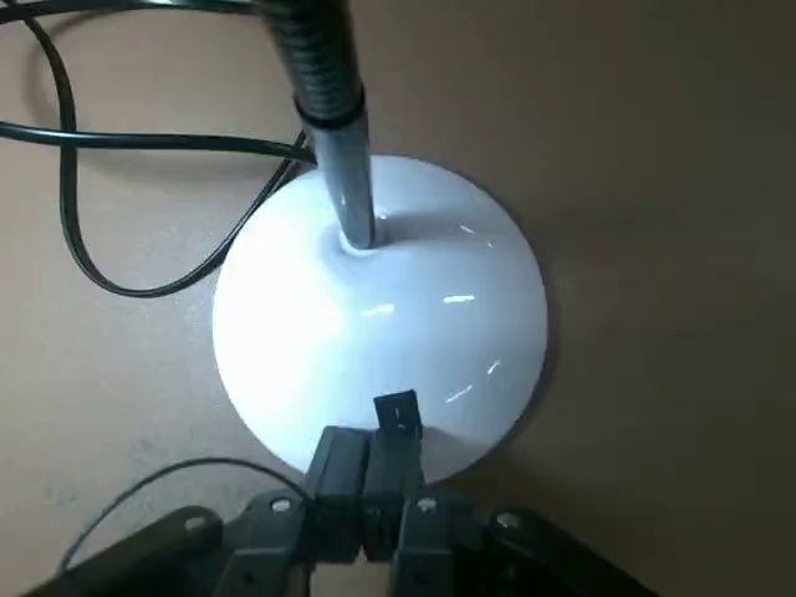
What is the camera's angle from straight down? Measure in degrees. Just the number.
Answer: 4
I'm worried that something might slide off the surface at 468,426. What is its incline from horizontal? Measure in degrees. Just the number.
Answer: 9
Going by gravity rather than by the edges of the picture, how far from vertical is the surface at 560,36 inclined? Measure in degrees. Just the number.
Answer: 90
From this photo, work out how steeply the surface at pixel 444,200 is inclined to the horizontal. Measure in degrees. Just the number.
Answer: 14
